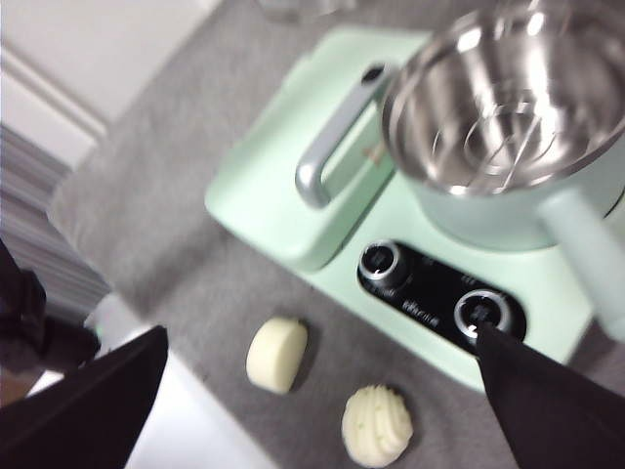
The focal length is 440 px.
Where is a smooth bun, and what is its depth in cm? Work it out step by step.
Position in the image: (275, 355)
Endpoints: (263, 388), (288, 318)
Apparent span = sqrt((288 - 263)^2 + (388 - 318)^2) = 74 px
Physical span ≈ 6.5 cm
Depth = focal length * physical span / apparent span = 440 * 6.5 / 74 = 38.6 cm
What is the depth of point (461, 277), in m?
0.321
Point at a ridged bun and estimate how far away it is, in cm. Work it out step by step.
Position in the image: (376, 426)
Endpoints: (343, 438), (409, 413)
Apparent span = sqrt((409 - 343)^2 + (438 - 413)^2) = 71 px
Physical span ≈ 5.5 cm
Depth = focal length * physical span / apparent span = 440 * 5.5 / 71 = 34.1 cm
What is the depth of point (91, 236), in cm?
68.0
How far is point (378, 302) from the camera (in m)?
0.344
